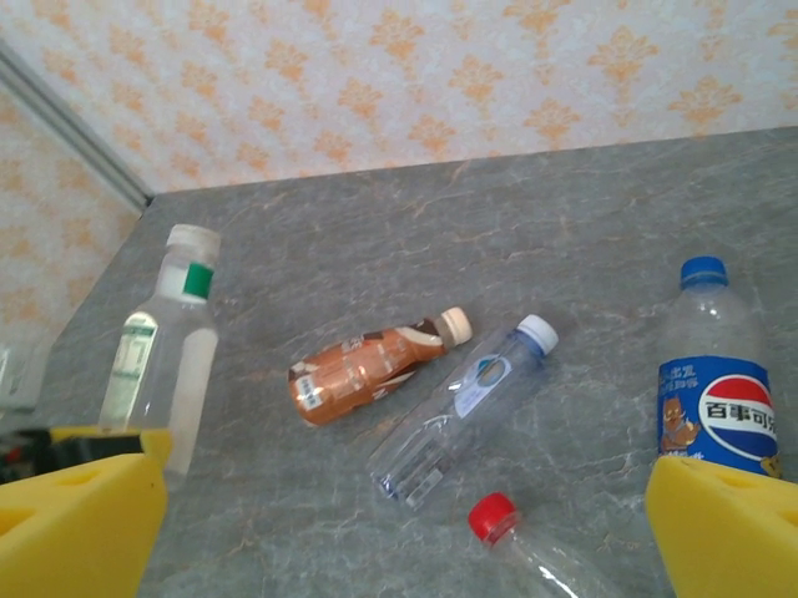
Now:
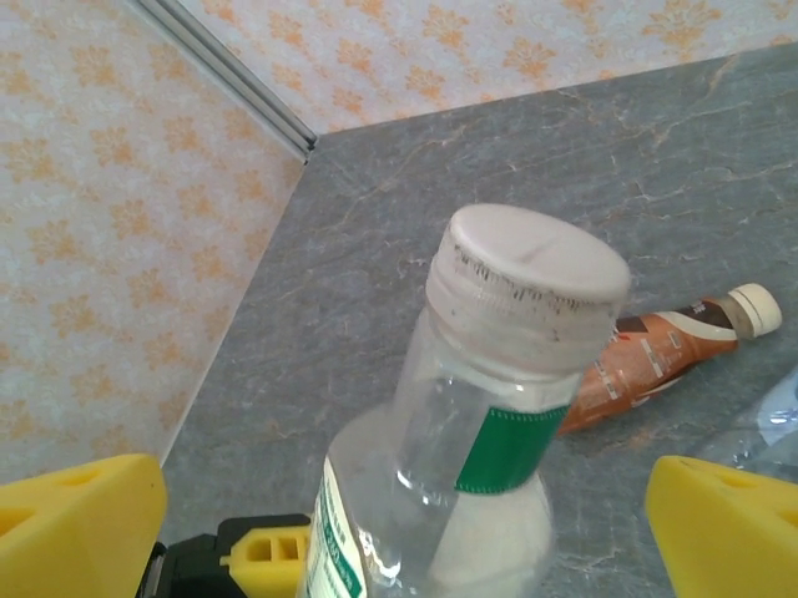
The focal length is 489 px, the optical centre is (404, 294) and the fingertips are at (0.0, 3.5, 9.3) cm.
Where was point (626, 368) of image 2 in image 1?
[366, 365]
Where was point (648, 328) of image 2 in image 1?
[385, 337]
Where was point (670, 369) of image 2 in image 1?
[397, 366]
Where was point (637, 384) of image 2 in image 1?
[374, 377]
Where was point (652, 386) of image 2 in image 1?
[385, 379]
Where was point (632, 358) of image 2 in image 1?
[371, 358]
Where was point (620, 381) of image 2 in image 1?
[361, 376]
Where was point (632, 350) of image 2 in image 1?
[371, 352]
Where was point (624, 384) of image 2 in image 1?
[364, 377]
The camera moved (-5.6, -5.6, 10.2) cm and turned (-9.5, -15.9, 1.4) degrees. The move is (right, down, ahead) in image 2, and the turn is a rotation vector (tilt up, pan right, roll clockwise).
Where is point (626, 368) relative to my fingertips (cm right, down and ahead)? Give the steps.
Match in image 1: (366, 365)
Lens distortion: small
Without the rotation = (366, 365) rotated by (9.5, 15.9, -1.4) degrees = (504, 283)
Parallax in x = 504 - 626 = -122 px
Pixels from centre = 504 - 404 = 100 px
Depth = (focal length · move right - pixels from centre · move ahead) / parallax = (489 · (-5.6) - 100 · 10.2) / (-122) = (-2738.4 - 1020) / (-122) = -3758.4 / (-122) = 30.8 cm
Right of the camera = (x - centre x) · depth / focal length = (626 - 404) · 30.8 / 489 = 14.0 cm
Down from the camera = (y - centre y) · depth / focal length = (368 - 294) · 30.8 / 489 = 4.7 cm
Offset = (right, down, depth) - fingertips = (14.0, 4.7, 30.8) - (0.0, 3.5, 9.3) = (14.0, 1.2, 21.5) cm
Would the fingertips close on that exact spot? no
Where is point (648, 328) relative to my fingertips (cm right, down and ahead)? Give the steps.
Match in image 1: (385, 337)
Lens distortion: small
Without the rotation = (385, 337) rotated by (9.5, 15.9, -1.4) degrees = (523, 254)
Parallax in x = 523 - 648 = -125 px
Pixels from centre = 523 - 404 = 119 px
Depth = (focal length · move right - pixels from centre · move ahead) / parallax = (489 · (-5.6) - 119 · 10.2) / (-125) = (-2738.4 - 1213.8) / (-125) = -3952.2 / (-125) = 31.6 cm
Right of the camera ≈ 16.0 cm
Down from the camera ≈ 2.2 cm
Offset = (right, down, depth) - fingertips = (16.0, 2.2, 31.6) - (0.0, 3.5, 9.3) = (16.0, -1.3, 22.3) cm
Would the fingertips close on that exact spot? no
